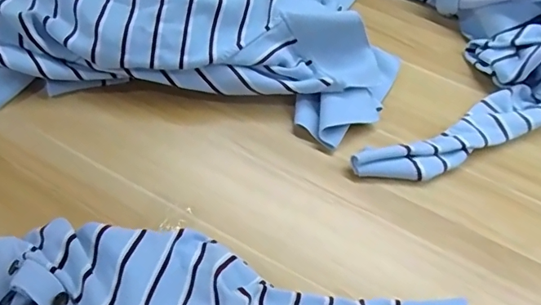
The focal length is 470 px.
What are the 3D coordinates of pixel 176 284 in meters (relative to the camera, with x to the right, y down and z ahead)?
(-0.083, 0.115, 0.410)

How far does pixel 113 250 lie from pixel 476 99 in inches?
19.44

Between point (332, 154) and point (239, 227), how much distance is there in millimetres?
144

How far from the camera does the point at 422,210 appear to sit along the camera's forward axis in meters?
0.536

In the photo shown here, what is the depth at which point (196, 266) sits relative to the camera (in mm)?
432

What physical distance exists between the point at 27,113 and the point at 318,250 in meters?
0.366

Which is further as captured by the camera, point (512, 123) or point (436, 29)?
point (436, 29)

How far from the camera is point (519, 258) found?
0.513 meters

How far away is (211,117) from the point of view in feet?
1.850

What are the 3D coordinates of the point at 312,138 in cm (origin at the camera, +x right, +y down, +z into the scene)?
(4.8, -1.7, 55.9)

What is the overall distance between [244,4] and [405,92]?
240 mm

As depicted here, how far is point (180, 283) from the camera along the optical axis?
413 mm

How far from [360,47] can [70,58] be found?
35.0cm

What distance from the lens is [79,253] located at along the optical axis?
402 millimetres

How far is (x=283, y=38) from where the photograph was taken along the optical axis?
554 millimetres

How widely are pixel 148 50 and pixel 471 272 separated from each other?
40.8 centimetres

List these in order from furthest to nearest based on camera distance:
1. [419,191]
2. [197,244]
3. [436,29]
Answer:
[436,29], [419,191], [197,244]

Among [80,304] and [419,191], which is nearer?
[80,304]

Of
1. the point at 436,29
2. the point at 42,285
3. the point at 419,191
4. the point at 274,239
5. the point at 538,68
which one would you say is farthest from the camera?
the point at 436,29

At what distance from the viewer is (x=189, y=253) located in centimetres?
44.0

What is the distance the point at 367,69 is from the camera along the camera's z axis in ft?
1.898

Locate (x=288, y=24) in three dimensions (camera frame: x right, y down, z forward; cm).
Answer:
(2.1, -15.2, 55.2)
